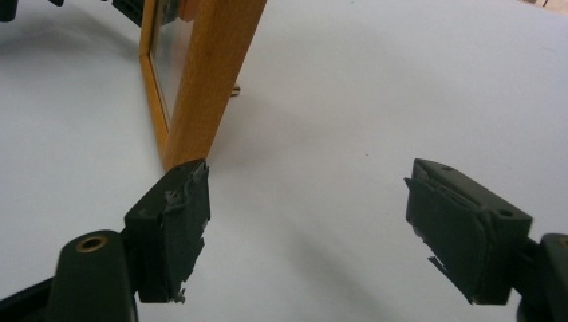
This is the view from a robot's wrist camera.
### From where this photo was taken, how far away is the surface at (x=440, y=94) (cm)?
22.0 cm

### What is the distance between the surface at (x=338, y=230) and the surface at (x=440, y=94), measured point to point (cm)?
14.1 cm

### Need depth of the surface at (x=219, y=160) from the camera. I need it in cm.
18.1 cm

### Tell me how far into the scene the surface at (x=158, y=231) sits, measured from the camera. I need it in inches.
2.6 in

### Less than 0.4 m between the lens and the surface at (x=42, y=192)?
yes

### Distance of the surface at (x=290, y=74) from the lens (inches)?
9.1 in

